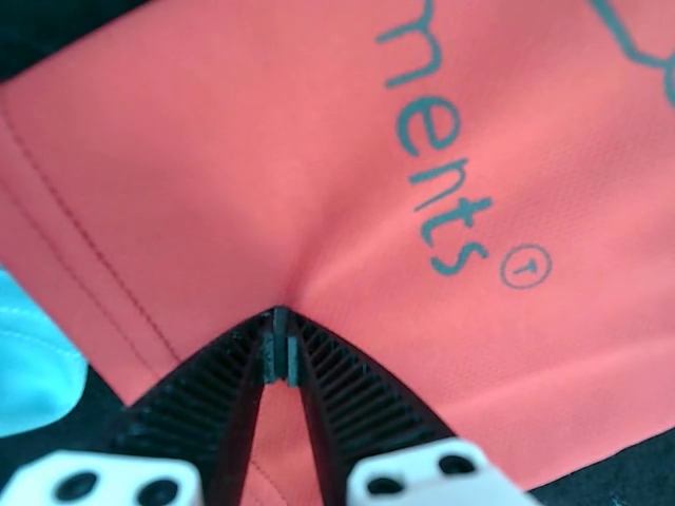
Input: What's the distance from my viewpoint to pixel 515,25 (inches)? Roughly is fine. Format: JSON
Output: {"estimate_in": 5}
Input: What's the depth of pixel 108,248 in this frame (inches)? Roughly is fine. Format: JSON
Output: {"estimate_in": 5}
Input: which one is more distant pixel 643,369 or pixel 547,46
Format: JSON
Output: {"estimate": "pixel 643,369"}
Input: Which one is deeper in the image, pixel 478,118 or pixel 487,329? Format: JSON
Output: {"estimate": "pixel 487,329"}
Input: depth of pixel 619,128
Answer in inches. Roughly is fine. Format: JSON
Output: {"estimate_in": 5}
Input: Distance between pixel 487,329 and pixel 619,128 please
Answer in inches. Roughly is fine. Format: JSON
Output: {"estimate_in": 3}
